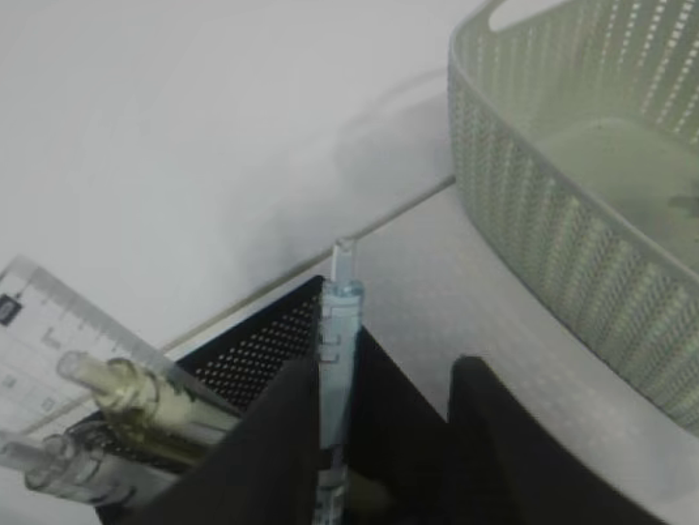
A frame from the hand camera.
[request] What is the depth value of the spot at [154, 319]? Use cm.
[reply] Approximately 29.0 centimetres.
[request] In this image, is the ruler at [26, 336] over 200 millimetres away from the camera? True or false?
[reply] False.
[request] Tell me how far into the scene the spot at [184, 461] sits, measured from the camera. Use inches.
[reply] Approximately 6.0 inches.
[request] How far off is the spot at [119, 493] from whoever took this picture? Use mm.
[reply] Approximately 141 millimetres.
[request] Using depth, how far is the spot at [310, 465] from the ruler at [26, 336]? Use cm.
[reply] Approximately 6.1 centimetres.
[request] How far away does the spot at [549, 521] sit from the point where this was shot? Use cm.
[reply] Approximately 7.0 centimetres.
